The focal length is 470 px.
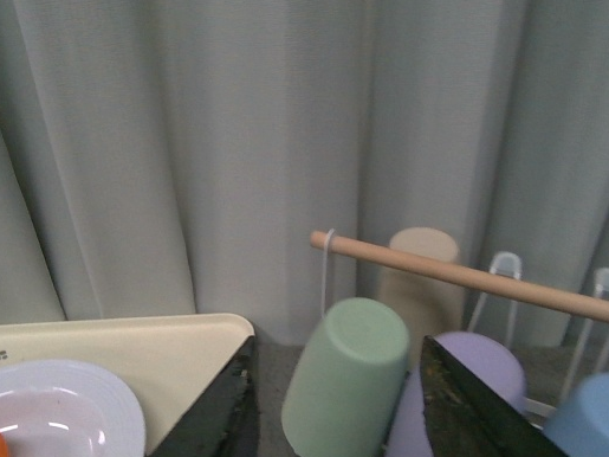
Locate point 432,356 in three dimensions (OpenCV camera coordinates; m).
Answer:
(0.025, 0.025, 0.092)

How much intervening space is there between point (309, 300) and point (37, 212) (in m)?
0.284

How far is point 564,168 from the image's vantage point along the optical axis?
1.407ft

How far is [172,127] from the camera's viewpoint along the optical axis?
0.421m

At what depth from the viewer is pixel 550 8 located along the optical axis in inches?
15.26

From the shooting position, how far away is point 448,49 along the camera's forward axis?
369mm

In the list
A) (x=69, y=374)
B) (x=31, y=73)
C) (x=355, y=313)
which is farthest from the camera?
(x=69, y=374)

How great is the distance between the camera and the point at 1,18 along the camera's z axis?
0.374 metres

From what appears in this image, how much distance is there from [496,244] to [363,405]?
286mm

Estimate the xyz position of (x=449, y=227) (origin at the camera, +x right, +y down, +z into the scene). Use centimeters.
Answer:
(13.2, 0.0, 43.3)

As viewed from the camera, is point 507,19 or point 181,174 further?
point 181,174

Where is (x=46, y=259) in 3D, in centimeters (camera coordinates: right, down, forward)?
(-27.1, 3.3, 48.5)

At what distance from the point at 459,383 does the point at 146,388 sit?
0.418 m

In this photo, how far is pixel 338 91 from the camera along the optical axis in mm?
383

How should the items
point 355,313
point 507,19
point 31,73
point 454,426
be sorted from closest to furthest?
1. point 454,426
2. point 355,313
3. point 507,19
4. point 31,73

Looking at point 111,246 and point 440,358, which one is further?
point 111,246

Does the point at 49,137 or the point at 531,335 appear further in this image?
the point at 531,335

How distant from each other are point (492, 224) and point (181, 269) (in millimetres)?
325

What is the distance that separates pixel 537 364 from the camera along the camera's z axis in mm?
471

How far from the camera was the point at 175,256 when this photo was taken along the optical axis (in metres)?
0.476

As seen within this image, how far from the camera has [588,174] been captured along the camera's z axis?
1.364 ft

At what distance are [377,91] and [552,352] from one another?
0.320 meters

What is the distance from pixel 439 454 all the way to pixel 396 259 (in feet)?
0.800
